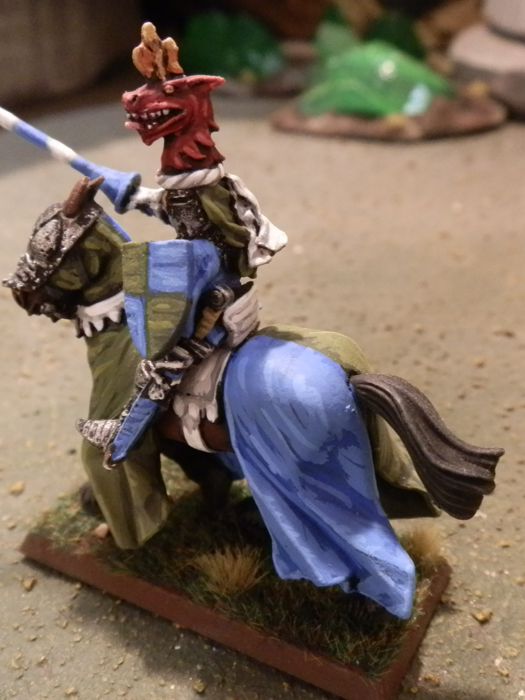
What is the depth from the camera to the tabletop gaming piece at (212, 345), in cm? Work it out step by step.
Opposite edges: (75, 159), (410, 604)
Real size across the view ≈ 6.3 cm
Size in the image = √((410 − 75)² + (604 − 159)²) = 557 px
Focal length ≈ 750 px
Distance from the camera = focal length × real size / size in the image = 750 × 6.3 / 557 = 8.5 cm
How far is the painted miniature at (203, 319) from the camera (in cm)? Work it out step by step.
Opposite edges: (74, 161), (410, 613)
Real size across the view ≈ 6.4 cm
Size in the image = √((410 − 74)² + (613 − 161)²) = 563 px
Distance from the camera = focal length × real size / size in the image = 750 × 6.4 / 563 = 8.5 cm
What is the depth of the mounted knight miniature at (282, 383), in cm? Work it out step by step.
Opposite edges: (77, 181), (407, 618)
Real size across the view ≈ 6.2 cm
Size in the image = √((407 − 77)² + (618 − 181)²) = 548 px
Distance from the camera = focal length × real size / size in the image = 750 × 6.2 / 548 = 8.5 cm
